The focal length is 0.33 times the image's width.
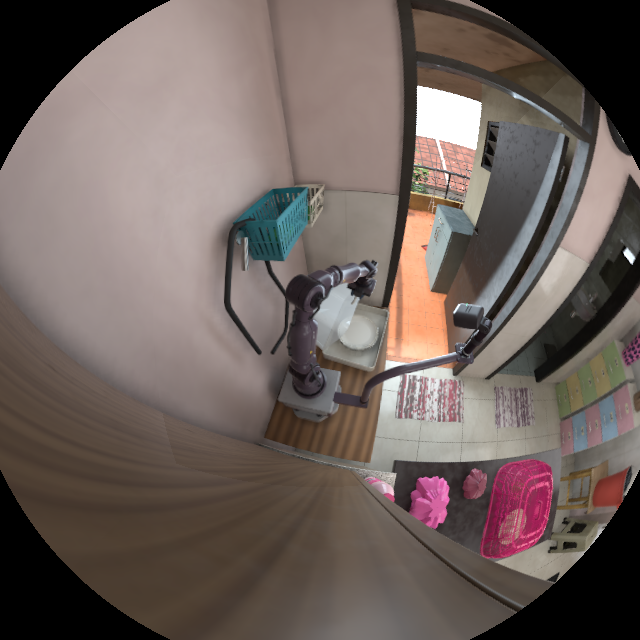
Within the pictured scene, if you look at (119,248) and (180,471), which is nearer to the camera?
(180,471)

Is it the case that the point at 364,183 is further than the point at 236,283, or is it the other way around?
the point at 364,183

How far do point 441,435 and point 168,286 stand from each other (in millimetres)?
1939

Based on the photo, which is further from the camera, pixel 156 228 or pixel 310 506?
pixel 156 228

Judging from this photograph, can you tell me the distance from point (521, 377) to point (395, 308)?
1697 mm

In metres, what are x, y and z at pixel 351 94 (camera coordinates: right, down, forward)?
(0.106, -0.758, 0.419)

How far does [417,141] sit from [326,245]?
53.831 feet

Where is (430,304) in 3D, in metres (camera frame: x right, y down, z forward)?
(1.260, -0.177, 2.199)

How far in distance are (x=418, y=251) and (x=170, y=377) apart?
127.57 inches

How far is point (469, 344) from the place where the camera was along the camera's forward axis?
47.2 centimetres

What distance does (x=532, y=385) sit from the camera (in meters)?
1.408

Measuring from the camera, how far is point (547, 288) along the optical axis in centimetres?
69.8

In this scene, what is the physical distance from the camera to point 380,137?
1.748 feet

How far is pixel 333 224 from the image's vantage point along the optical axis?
2.892 ft

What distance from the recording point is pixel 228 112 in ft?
0.991

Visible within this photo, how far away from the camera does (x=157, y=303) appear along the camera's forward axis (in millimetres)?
302

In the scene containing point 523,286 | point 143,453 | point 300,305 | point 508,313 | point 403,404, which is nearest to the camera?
point 143,453

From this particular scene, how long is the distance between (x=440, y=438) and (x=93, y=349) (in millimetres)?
1992

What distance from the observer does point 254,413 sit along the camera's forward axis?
74.0 cm

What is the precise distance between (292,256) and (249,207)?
39.3 cm

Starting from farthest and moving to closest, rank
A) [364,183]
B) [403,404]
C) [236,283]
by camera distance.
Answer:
[403,404] → [364,183] → [236,283]

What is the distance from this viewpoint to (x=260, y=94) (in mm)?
363

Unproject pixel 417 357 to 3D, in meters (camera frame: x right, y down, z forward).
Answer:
(0.915, 0.352, 1.833)
